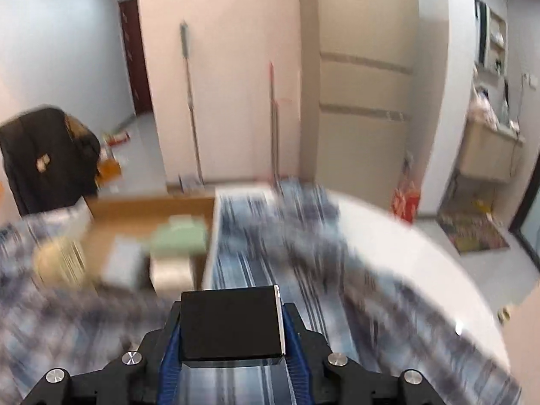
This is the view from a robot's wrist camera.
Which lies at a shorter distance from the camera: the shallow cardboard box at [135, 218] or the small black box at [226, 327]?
small black box
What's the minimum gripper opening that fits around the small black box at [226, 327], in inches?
1.5
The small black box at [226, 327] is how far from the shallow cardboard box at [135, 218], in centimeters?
35.6
